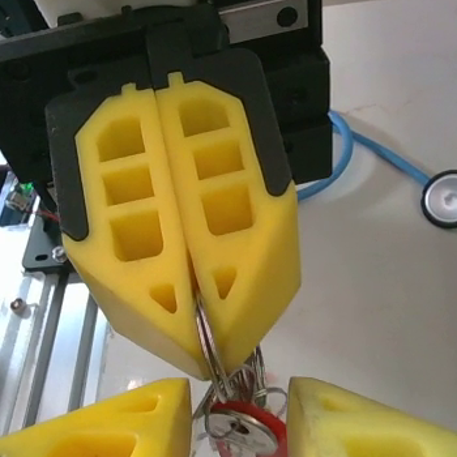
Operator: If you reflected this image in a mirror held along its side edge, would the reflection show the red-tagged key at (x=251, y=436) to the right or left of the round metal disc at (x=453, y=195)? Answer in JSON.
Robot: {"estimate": "right"}
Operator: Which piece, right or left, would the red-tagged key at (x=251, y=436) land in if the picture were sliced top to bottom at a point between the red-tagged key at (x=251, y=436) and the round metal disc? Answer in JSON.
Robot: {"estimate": "left"}
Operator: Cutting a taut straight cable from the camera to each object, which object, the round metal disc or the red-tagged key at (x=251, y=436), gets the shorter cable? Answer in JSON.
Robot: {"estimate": "the red-tagged key"}
